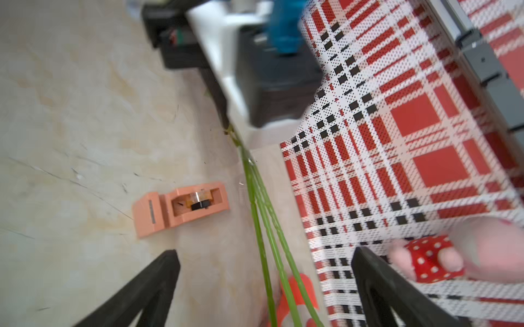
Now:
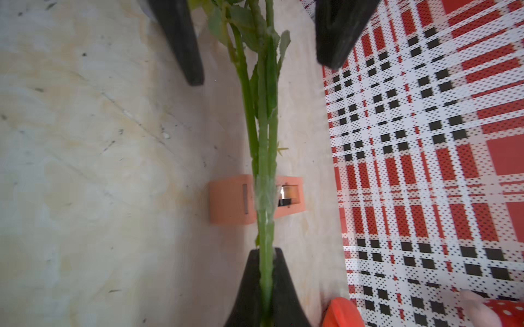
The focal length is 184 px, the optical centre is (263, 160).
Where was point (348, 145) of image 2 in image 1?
[294, 138]
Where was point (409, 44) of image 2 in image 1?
[322, 39]
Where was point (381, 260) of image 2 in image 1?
[337, 232]
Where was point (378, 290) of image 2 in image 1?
[340, 259]
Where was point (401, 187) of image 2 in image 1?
[339, 164]
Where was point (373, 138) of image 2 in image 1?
[312, 126]
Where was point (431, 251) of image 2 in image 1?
[370, 213]
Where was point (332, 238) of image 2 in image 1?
[287, 224]
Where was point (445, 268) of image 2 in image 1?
[383, 224]
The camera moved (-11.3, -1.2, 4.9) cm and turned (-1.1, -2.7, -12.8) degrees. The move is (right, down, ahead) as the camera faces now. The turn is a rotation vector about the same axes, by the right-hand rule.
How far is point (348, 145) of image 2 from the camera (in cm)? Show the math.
In image 1: (294, 138)
Lens distortion: small
Without the rotation = (294, 138) rotated by (1.1, 2.7, 12.8) degrees = (308, 143)
Parallax in x = 308 - 348 = -40 px
Pixels from centre = 308 - 263 = 45 px
Depth = (focal length * move right - pixels from centre * move ahead) / parallax = (184 * (-11.3) - 45 * 4.9) / (-40) = (-2079.2 - 220.5) / (-40) = -2299.7 / (-40) = 57.5 cm
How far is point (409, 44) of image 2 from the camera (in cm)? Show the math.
In image 1: (322, 39)
Lens distortion: small, but non-square pixels can throw off triangulation
Depth by eye ≈ 48.7 cm
